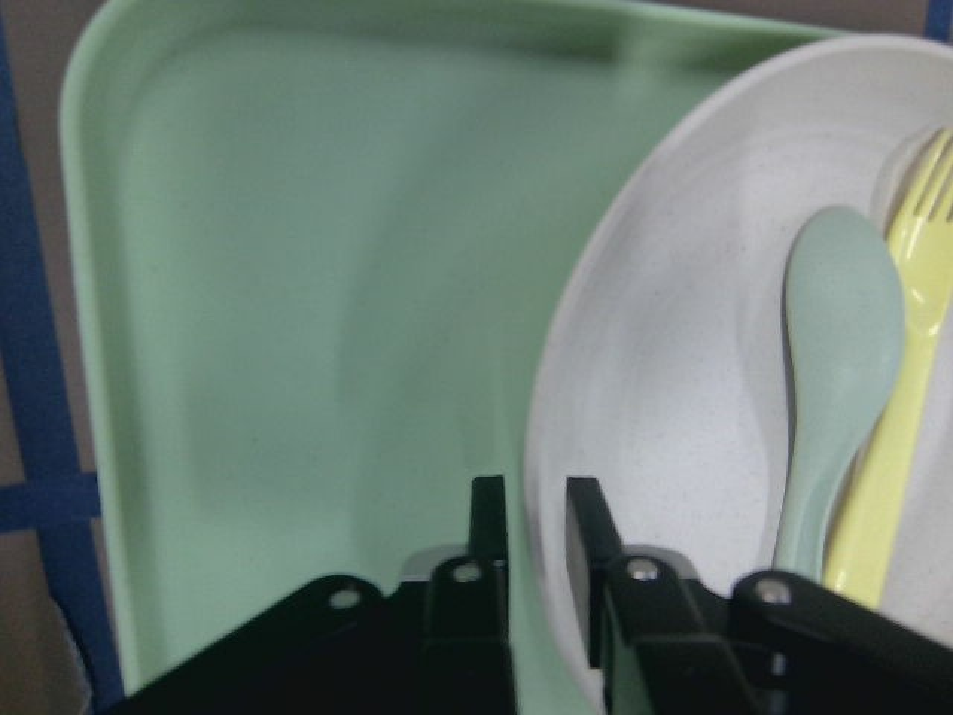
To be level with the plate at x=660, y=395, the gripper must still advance 1.0 in.
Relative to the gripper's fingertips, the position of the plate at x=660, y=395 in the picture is higher.
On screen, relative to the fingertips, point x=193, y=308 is higher.
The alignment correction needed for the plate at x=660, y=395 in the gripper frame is 1.2 in right and 0.9 in up.
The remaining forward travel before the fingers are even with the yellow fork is 2.2 in.
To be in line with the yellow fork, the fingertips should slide 4.3 in right.
